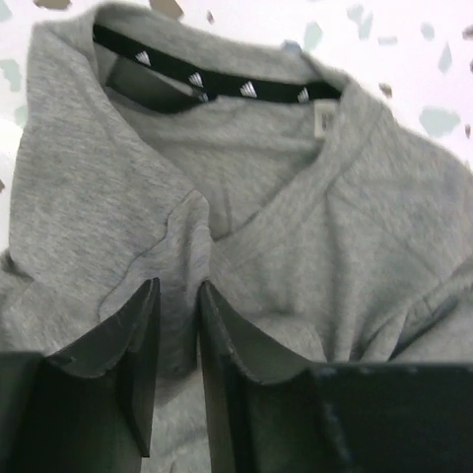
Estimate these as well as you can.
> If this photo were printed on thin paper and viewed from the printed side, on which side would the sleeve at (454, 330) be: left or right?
Right.
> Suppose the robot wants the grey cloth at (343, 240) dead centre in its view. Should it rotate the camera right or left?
Right.
